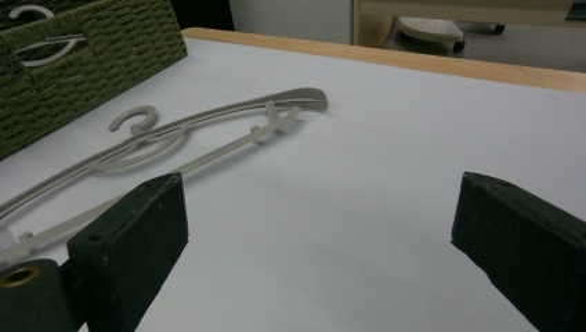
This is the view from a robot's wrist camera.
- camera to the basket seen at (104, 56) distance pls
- Maybe 16.7 inches.
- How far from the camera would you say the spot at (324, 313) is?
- It's roughly 7.6 inches from the lens.
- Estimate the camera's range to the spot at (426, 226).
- Maybe 9.0 inches.
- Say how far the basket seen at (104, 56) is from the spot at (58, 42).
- The distance is about 2.1 inches.
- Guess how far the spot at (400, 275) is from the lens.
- It's about 8.0 inches away.
